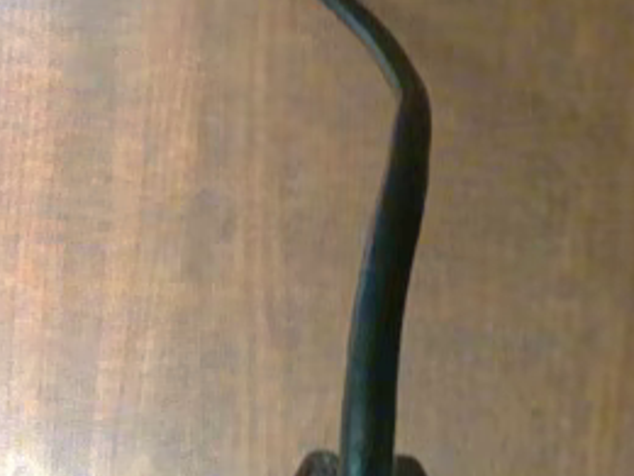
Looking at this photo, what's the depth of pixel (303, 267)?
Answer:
Its depth is about 196 mm.
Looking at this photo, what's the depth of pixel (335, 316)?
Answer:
Its depth is about 196 mm.
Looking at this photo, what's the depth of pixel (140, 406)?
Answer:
Its depth is about 205 mm.
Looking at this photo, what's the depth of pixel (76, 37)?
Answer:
Its depth is about 195 mm.
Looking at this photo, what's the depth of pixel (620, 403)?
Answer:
Its depth is about 191 mm.
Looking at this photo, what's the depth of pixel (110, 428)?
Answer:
Its depth is about 207 mm.
